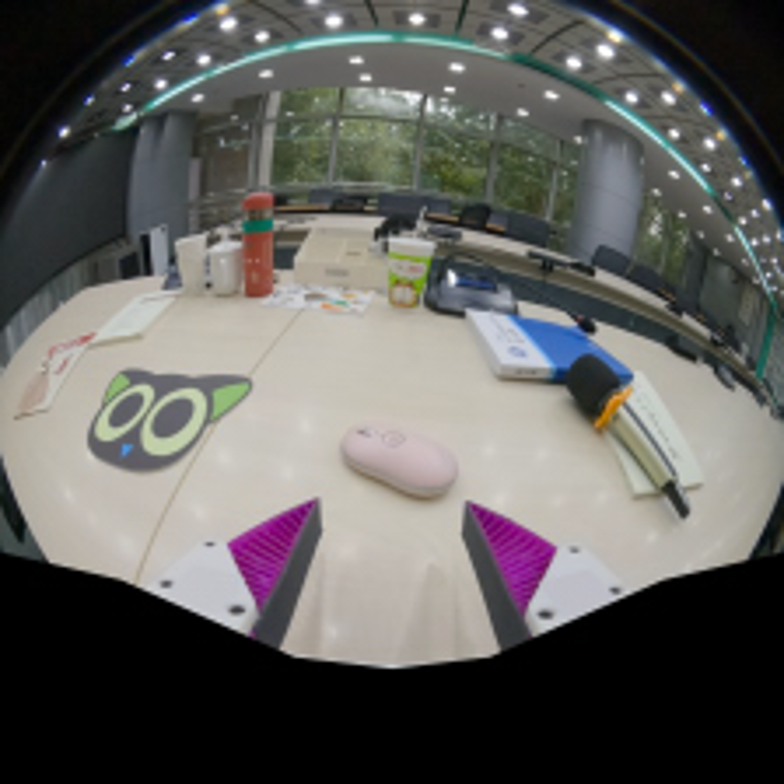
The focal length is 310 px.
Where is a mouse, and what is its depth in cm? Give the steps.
Position in the image: (411, 463)
Edges: (349, 434), (454, 482)
Size in the image = √((454 - 349)² + (482 - 434)²) = 115 px
Physical size ≈ 10.0 cm
Distance from the camera = focal length · physical size / size in the image = 310 · 10.0 / 115 = 27.0 cm
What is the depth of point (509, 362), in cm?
40.5
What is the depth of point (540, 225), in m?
2.543
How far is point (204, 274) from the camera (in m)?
0.576
